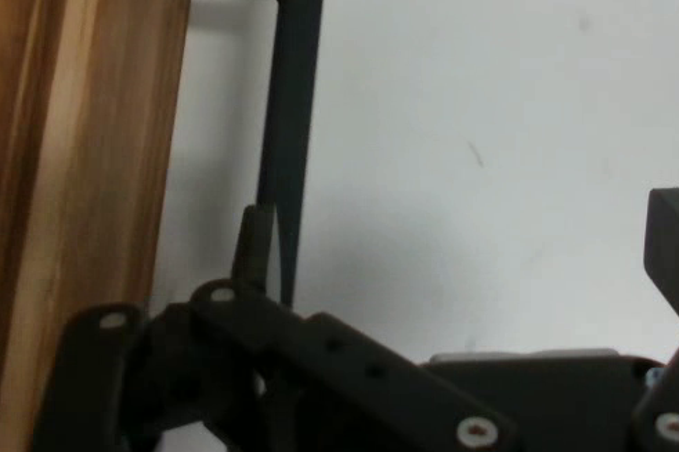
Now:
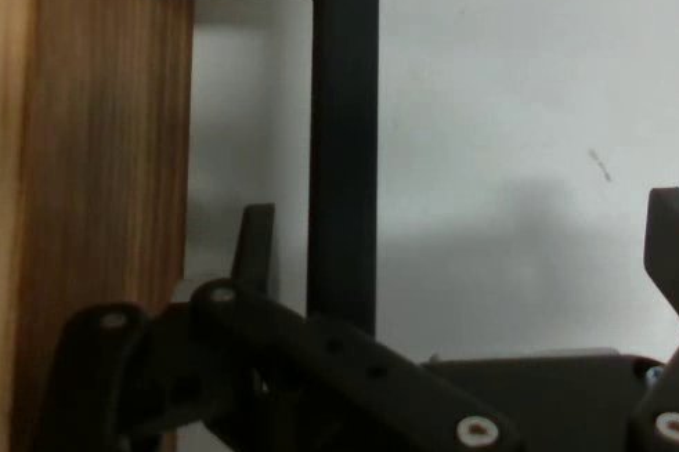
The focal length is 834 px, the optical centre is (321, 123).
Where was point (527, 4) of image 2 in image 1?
[434, 32]
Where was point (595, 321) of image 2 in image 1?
[458, 262]
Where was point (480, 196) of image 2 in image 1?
[386, 166]
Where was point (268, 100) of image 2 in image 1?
[238, 79]
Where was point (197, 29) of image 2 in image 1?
[189, 21]
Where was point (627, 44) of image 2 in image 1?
[501, 68]
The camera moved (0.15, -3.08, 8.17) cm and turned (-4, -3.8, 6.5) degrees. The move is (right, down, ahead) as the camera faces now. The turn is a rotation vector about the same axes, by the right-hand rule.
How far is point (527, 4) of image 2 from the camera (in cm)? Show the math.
In image 1: (434, 32)
Lens distortion: small
Without the rotation = (434, 32) rotated by (4, 3.8, -6.5) degrees = (478, -44)
Shift in x = 478 - 527 = -49 px
Pixels from centre = 478 - 321 = 157 px
Depth = (focal length * move right - pixels from centre * move ahead) / shift = (834 * 0.15 - 157 * 8.17) / (-49) = (125.1 - 1282.69) / (-49) = -1157.59 / (-49) = 23.6 cm
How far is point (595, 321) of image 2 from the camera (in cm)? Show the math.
In image 1: (458, 262)
Lens distortion: small
Without the rotation = (458, 262) rotated by (4, 3.8, -6.5) degrees = (526, 185)
Shift in y = 185 - 321 = -136 px
Pixels from centre = 185 - 123 = 62 px
Depth = (focal length * move down - pixels from centre * move ahead) / shift = (834 * (-3.08) - 62 * 8.17) / (-136) = (-2568.72 - 506.54) / (-136) = -3075.26 / (-136) = 22.6 cm
